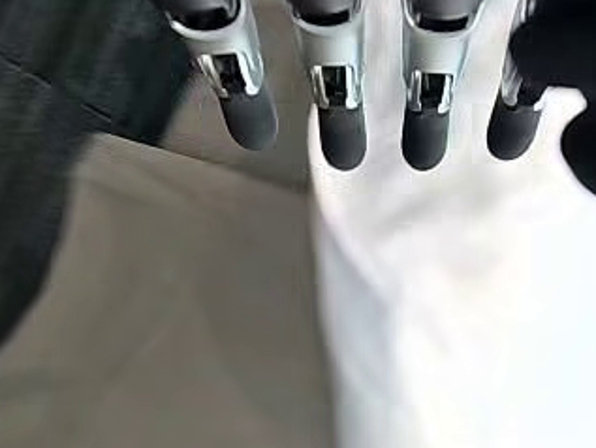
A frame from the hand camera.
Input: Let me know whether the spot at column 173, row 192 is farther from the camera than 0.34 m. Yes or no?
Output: Yes
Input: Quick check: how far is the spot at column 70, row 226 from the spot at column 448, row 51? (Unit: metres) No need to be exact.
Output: Roughly 0.45 m
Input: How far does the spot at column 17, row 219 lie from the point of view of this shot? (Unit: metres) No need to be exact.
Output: Roughly 0.73 m
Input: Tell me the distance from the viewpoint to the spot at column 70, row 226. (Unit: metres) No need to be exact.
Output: Roughly 0.53 m
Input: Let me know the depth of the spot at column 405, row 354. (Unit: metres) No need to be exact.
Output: Roughly 0.34 m
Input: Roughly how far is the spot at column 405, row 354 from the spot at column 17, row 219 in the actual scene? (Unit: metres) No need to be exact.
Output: Roughly 0.54 m
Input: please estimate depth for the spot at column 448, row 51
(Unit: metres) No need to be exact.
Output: Roughly 0.14 m
